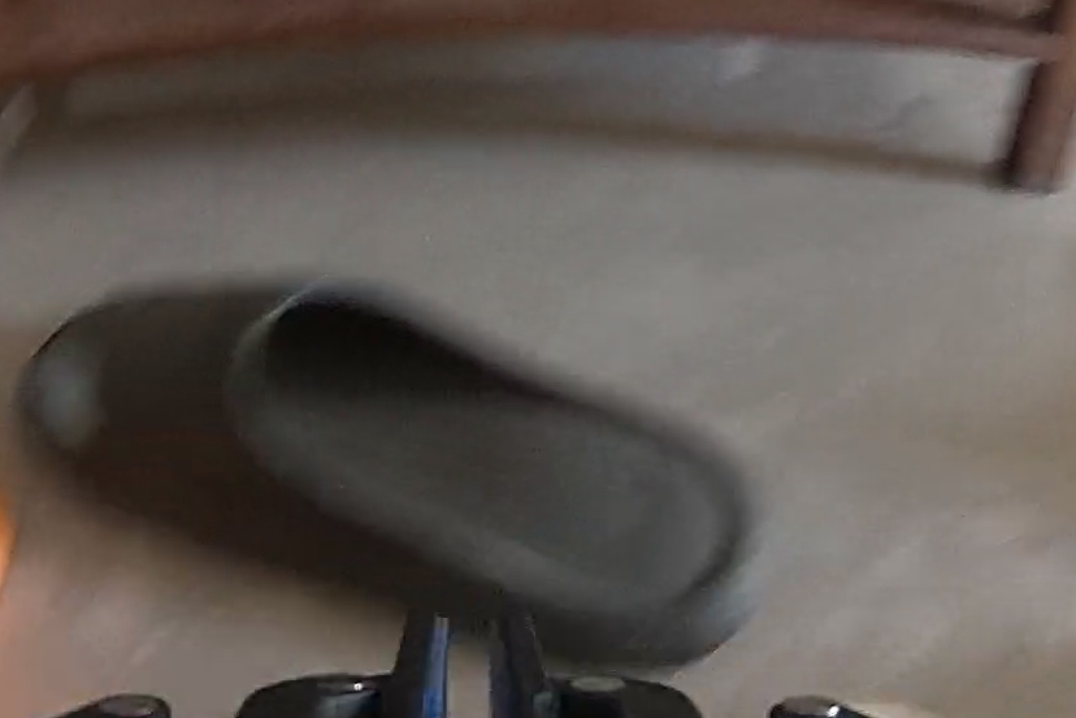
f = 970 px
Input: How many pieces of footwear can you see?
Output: One
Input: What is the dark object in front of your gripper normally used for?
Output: Wearing on a foot
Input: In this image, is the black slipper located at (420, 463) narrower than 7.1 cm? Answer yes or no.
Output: No.
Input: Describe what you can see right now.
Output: A dark slip-on shoe or slipper lies on a greyish floor, just ahead of my gripper. Behind it is part of a reddish-brown frame with a leg at the right. The view is blurry, and there is a bit of orange at the left edge.
